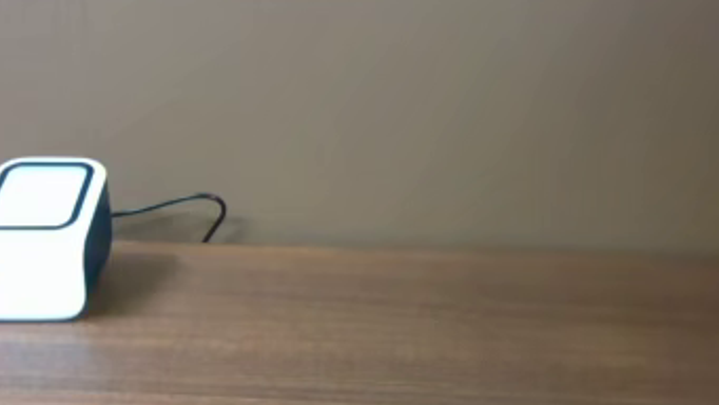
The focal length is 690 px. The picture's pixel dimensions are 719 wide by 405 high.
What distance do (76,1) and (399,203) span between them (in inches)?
12.38

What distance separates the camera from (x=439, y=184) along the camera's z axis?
614mm

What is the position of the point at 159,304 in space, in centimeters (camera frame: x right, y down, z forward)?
(-15.2, 7.8, 51.6)

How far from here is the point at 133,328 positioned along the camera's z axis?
0.485 m

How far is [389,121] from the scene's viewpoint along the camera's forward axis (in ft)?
1.956

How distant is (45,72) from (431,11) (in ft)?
1.069

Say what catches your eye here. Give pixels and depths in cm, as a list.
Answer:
- scanner (34,241): 47.7 cm

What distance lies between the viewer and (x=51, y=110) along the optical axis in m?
0.601

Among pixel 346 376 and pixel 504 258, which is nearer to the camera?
pixel 346 376

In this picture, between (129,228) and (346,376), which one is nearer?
(346,376)

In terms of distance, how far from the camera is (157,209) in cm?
62.9

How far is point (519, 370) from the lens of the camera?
450 millimetres

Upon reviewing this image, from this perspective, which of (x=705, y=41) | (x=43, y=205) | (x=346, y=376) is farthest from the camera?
(x=705, y=41)

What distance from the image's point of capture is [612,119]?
592 millimetres

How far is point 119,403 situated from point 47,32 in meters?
0.332

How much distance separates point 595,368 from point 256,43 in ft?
1.200

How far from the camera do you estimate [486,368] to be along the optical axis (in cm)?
45.1

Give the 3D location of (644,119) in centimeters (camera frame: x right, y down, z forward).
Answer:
(24.5, -7.0, 59.1)
